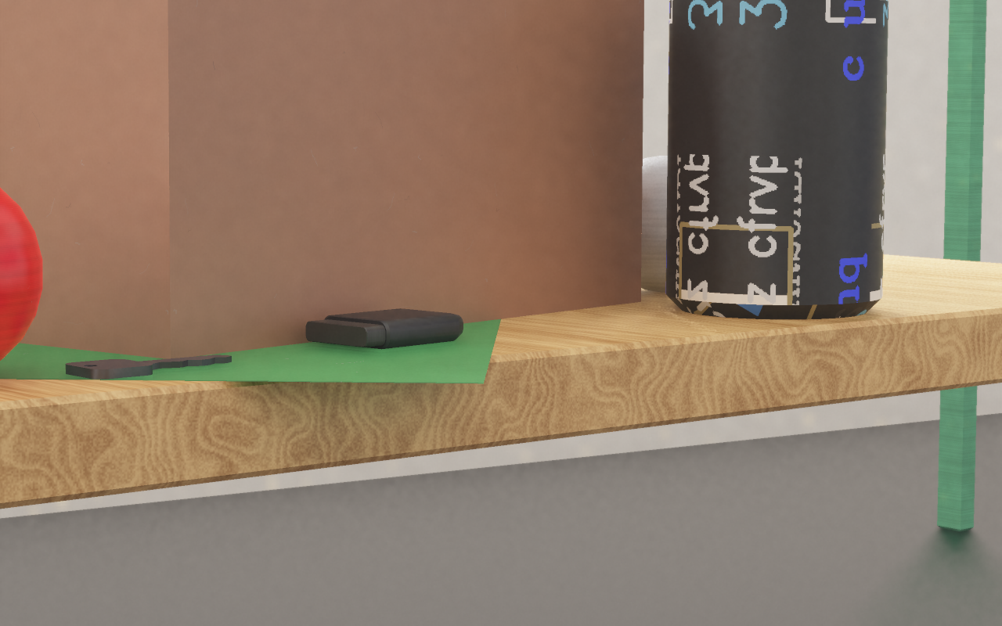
camera to the spot at pixel x=272, y=1 distance pls Answer: Approx. 79.5 centimeters.
Checking: how far is the spot at pixel x=890, y=282 from my camera right now? Answer: Approx. 107.3 centimeters.
What's the z-distance of the key located at x=136, y=367 from the camera? Answer: Approx. 72.5 centimeters.
Say the depth of the plug located at x=386, y=329. Answer: Approx. 79.8 centimeters.
Range to the spot at pixel x=364, y=175? Answer: Approx. 83.7 centimeters.
i need the depth for the spot at pixel x=466, y=262 Answer: Approx. 88.4 centimeters.
Work out whether the spot at pixel x=701, y=426 or the spot at pixel x=141, y=348 is the more distant one. Answer: The spot at pixel x=701, y=426.
